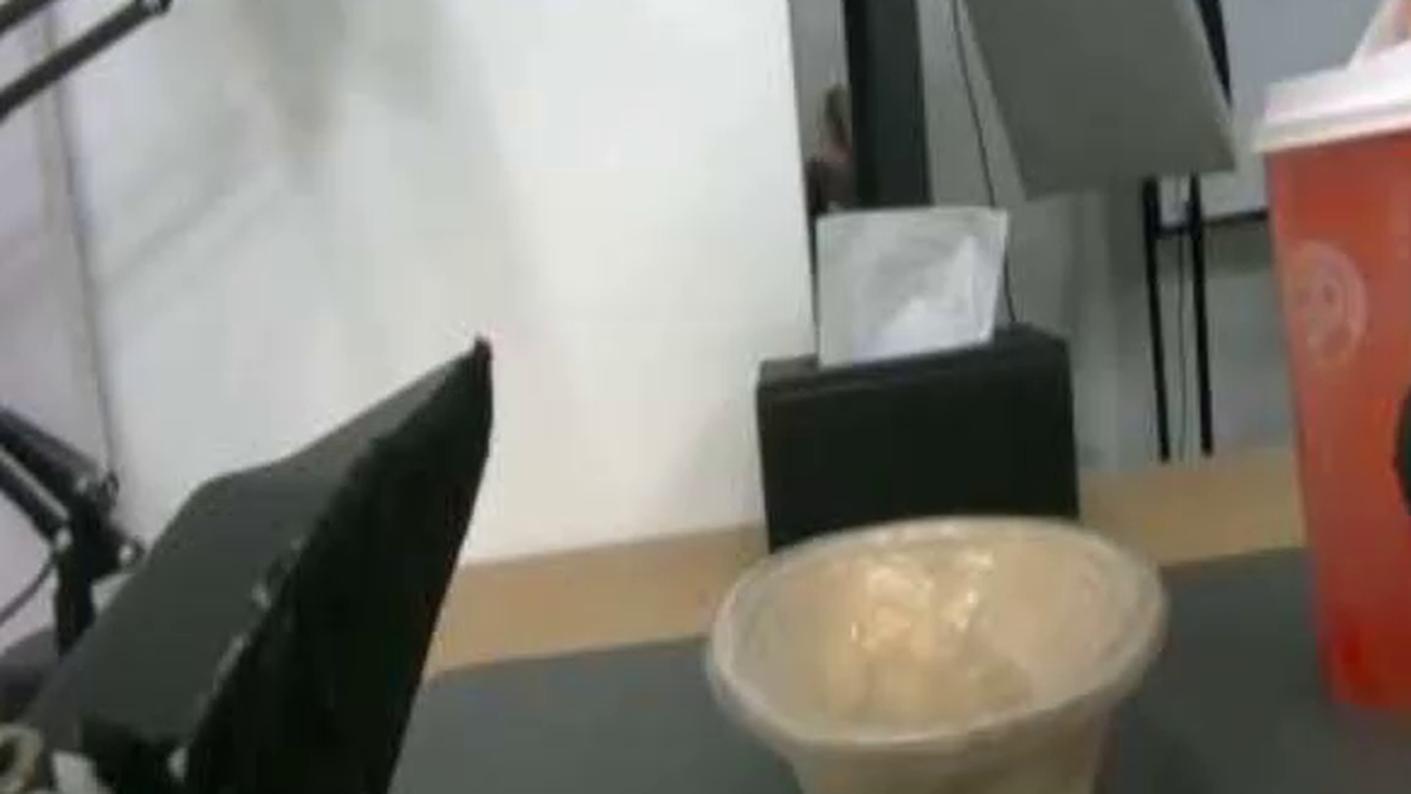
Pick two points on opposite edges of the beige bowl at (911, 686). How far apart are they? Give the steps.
Real size ≈ 13.9 cm
Endpoints: (722, 609), (1096, 763)
Size in the image = √((1096 - 722)² + (763 - 609)²) = 404 px
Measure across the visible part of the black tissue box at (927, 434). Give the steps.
Real size ≈ 19.5 cm
Endpoints: (761, 452), (1074, 419)
Size in the image = √((1074 - 761)² + (452 - 419)²) = 315 px
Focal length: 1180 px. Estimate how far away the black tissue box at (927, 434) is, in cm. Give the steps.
Depth = focal length × real size / size in the image = 1180 × 19.5 / 315 = 73.0 cm
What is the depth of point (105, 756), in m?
0.076
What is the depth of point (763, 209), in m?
0.871
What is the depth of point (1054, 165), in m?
2.099
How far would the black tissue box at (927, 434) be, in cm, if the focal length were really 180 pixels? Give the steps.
Depth = focal length × real size / size in the image = 180 × 19.5 / 315 = 11.1 cm
